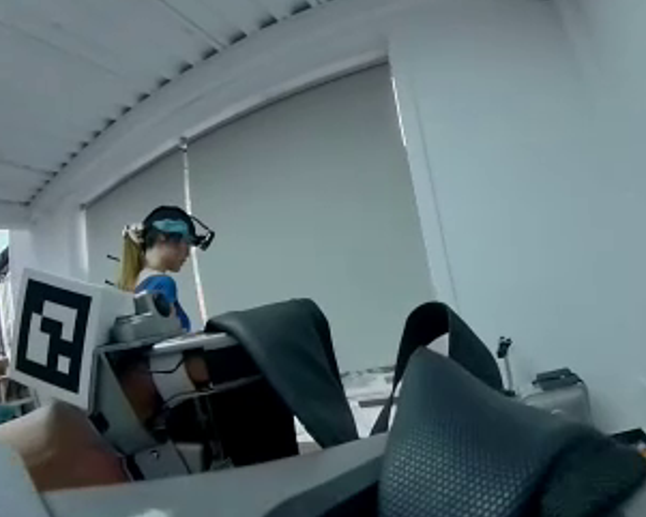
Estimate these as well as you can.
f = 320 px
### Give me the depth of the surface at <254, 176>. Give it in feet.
about 8.2 feet

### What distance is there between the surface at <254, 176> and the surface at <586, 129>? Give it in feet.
about 7.2 feet

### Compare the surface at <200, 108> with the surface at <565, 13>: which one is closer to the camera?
the surface at <565, 13>

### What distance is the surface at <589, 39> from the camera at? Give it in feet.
about 3.7 feet

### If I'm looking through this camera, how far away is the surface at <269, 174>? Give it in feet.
about 8.0 feet

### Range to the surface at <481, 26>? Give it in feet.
about 5.0 feet

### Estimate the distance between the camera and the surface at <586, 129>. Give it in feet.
about 4.0 feet

